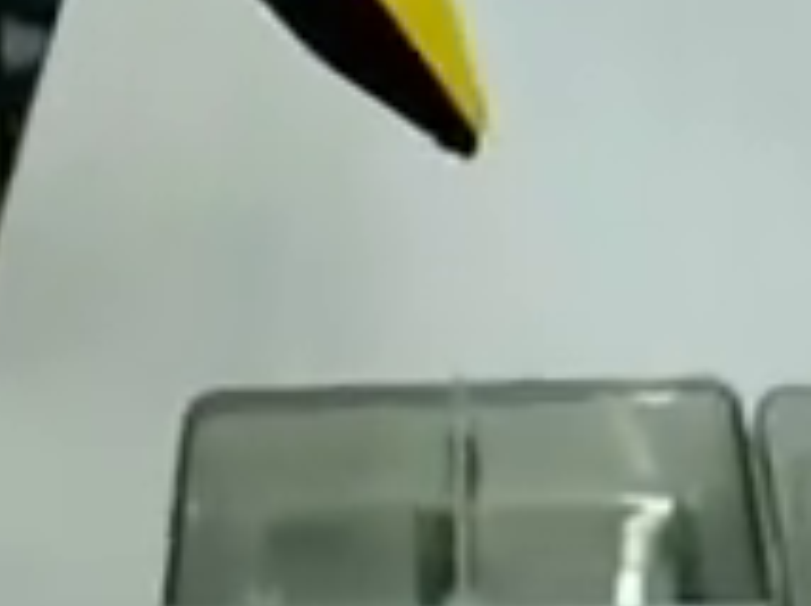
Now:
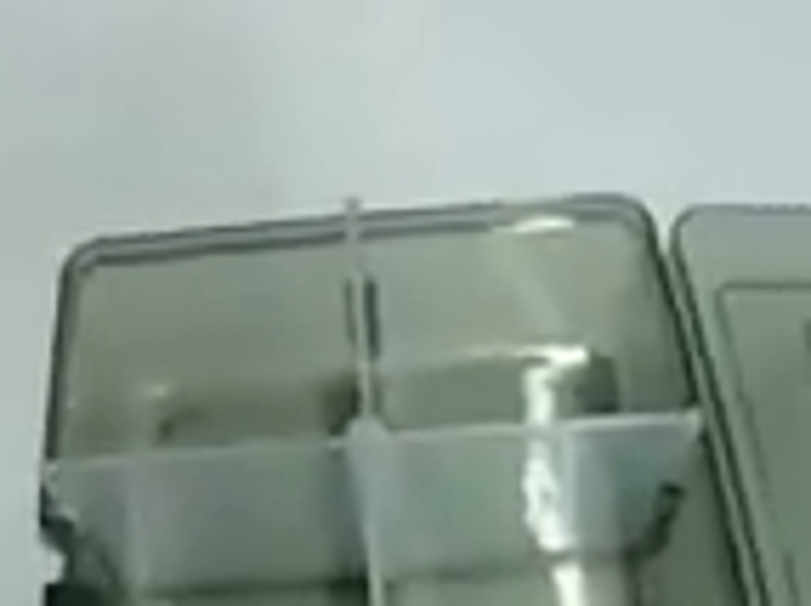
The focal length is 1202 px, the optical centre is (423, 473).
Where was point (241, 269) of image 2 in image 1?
[353, 423]
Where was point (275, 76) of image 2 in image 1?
[389, 196]
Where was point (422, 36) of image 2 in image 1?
[533, 162]
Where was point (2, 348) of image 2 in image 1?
[119, 458]
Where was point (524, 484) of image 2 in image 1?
out of view
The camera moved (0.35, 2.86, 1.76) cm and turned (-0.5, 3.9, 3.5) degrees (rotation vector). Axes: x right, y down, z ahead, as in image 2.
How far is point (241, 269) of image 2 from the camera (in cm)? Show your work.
In image 1: (353, 423)
Lens distortion: small
Without the rotation = (353, 423) rotated by (0.5, -3.9, -3.5) degrees = (267, 419)
Disparity in y = 419 - 269 = 150 px
Pixels from centre = 419 - 473 = -54 px
Depth = (focal length * move down - pixels from centre * move ahead) / disparity = (1202 * 2.86 - (-54) * 1.76) / 150 = (3437.72 - (-95.04)) / 150 = 3532.76 / 150 = 23.6 cm
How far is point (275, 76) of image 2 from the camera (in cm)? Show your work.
In image 1: (389, 196)
Lens distortion: too large to triangulate
Depth: about 31.5 cm
